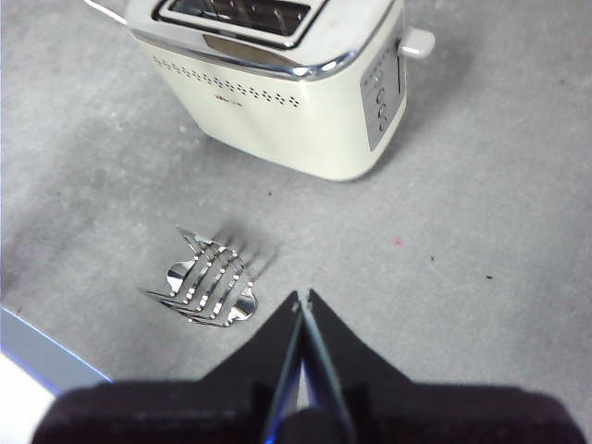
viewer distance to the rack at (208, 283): 45.3 cm
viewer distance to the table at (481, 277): 39.0 cm
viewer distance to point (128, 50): 65.1 cm
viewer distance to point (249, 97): 36.7 cm
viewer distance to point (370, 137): 40.0 cm
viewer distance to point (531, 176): 41.9 cm
